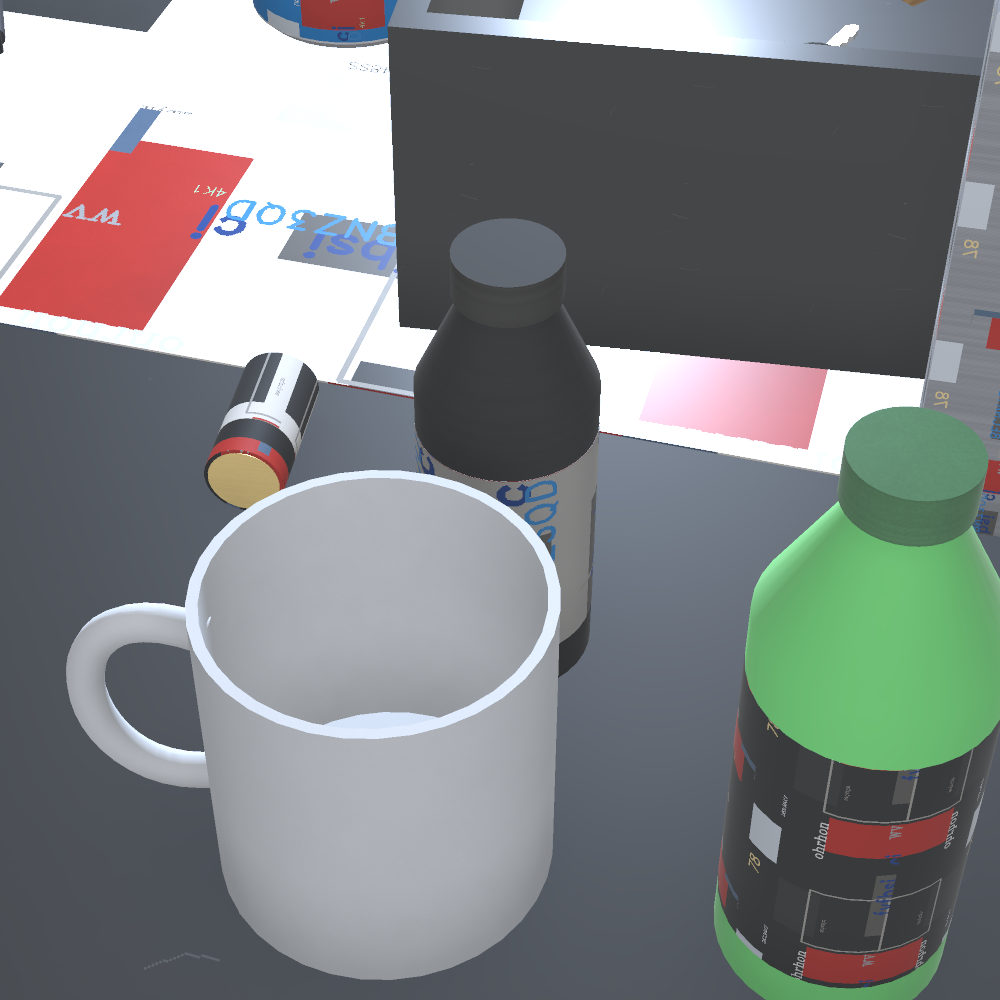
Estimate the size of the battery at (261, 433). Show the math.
Actual size: about 5.5 cm
Endpoints: (233, 506), (292, 357)
Apparent size = sqrt((292 - 233)^2 + (506 - 357)^2) = 160 px
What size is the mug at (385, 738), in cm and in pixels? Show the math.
Actual size: about 13.1 cm
Endpoints: (231, 520), (517, 924)
Apparent size = sqrt((517 - 231)^2 + (924 - 520)^2) = 495 px
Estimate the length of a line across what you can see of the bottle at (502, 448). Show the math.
Actual size: about 5.0 cm
Endpoints: (415, 448), (598, 448)
Apparent size = 598 - 415 = 183 px
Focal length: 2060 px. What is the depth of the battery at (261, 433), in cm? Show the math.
Depth = focal length * actual size / apparent size = 2060 * 5.5 / 160 = 70.8 cm
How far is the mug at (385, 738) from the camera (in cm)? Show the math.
Depth = focal length * actual size / apparent size = 2060 * 13.1 / 495 = 54.5 cm
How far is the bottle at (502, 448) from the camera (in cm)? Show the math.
Depth = focal length * actual size / apparent size = 2060 * 5.0 / 183 = 56.3 cm
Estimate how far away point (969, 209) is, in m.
0.57
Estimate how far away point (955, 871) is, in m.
0.50
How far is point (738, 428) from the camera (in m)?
0.69
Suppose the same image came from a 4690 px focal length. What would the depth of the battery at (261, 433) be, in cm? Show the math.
Depth = focal length * actual size / apparent size = 4690 * 5.5 / 160 = 161.2 cm
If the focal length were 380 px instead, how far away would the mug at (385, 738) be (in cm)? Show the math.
Depth = focal length * actual size / apparent size = 380 * 13.1 / 495 = 10.1 cm
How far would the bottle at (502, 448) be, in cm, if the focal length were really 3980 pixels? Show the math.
Depth = focal length * actual size / apparent size = 3980 * 5.0 / 183 = 108.7 cm
